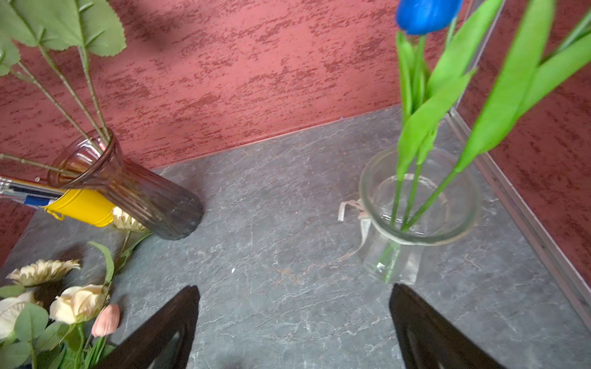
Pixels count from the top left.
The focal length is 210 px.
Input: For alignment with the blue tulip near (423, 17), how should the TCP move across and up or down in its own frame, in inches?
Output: right: 3.3, then up: 4.6
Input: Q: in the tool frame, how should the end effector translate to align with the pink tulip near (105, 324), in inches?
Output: left: 12.5, then down: 10.8
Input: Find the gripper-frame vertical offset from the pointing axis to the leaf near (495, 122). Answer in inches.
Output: up: 2.3
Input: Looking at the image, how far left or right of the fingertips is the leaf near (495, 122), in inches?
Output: right: 5.4
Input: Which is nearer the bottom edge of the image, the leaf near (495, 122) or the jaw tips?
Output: the jaw tips
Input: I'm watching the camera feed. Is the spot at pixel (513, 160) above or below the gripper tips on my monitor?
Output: above
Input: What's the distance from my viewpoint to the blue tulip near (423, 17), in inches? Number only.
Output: 5.2
